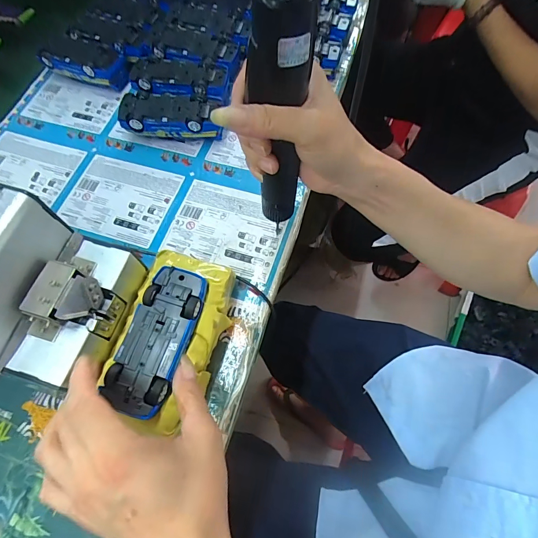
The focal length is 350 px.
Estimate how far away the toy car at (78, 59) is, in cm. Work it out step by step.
Opposite edges: (40, 50), (129, 73)
Physical size ≈ 13.5 cm
Size in pixels = √((129 - 40)² + (73 - 50)²) = 92 px
Depth = focal length × physical size / size in pixels = 350 × 13.5 / 92 = 51.4 cm
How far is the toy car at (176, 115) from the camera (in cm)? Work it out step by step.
Opposite edges: (118, 121), (218, 126)
Physical size ≈ 13.1 cm
Size in pixels = √((218 - 118)² + (126 - 121)²) = 100 px
Depth = focal length × physical size / size in pixels = 350 × 13.1 / 100 = 45.9 cm
